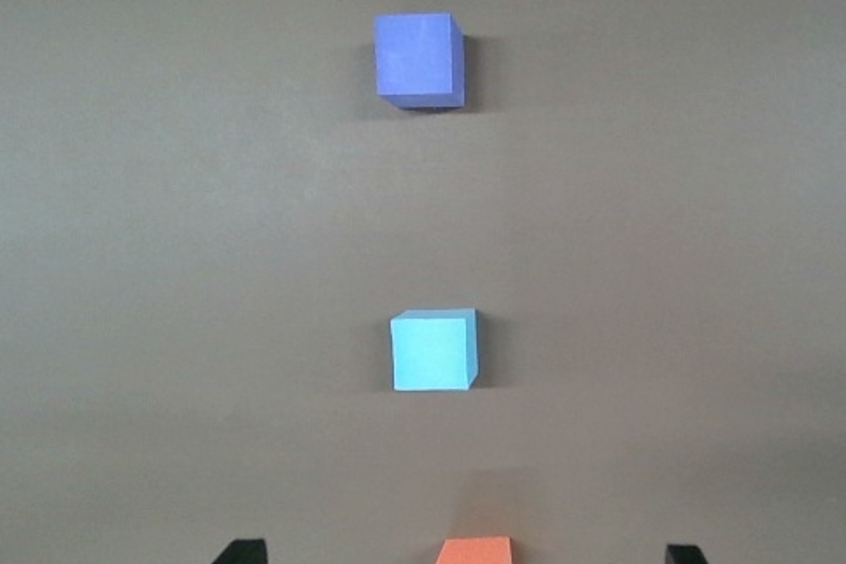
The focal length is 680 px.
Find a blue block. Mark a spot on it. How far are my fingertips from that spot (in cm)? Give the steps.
Where the fingertips would meet: at (473, 559), depth ≈ 16.4 cm
Blue block: at (421, 74), depth ≈ 51.8 cm
Forward = object depth - fingertip depth = 51.8 - 16.4 = 35.4 cm
Right of the fingertips ≈ -6.3 cm
Down from the fingertips ≈ -24.2 cm
Straight-line distance = √(forward² + right² + down²) = √(35.4² + (-6.3)² + (-24.2)²) = 43.3 cm
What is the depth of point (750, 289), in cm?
58.0
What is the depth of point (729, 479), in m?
0.604
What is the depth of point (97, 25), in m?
0.593
